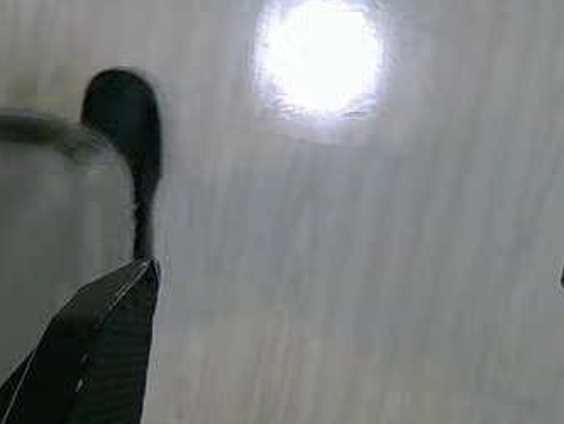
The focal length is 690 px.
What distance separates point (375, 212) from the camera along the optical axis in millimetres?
609

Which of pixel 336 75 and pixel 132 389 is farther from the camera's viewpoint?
pixel 336 75

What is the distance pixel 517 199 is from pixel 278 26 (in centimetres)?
26.1

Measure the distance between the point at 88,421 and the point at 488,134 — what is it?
1.840 feet

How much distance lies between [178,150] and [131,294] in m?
0.486

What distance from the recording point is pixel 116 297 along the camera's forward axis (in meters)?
0.095

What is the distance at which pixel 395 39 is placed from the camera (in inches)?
22.52

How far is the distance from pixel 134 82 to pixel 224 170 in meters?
0.104

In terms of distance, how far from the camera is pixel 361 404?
65.4cm

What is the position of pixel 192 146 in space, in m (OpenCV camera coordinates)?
(-0.075, -0.055, 0.579)

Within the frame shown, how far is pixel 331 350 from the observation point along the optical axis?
63.7 centimetres

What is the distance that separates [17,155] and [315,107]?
14.26 inches

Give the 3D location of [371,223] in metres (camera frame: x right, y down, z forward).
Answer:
(0.080, 0.009, 0.611)

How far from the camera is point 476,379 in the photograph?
0.653 metres

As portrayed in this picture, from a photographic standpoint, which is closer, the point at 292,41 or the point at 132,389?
the point at 132,389

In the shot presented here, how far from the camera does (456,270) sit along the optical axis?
0.624 m

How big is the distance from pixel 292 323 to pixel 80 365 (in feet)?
1.812

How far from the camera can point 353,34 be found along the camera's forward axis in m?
0.570

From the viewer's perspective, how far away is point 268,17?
56.3cm

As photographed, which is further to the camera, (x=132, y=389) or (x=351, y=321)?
(x=351, y=321)

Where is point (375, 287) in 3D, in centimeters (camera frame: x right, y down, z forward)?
(8.5, 6.8, 62.6)
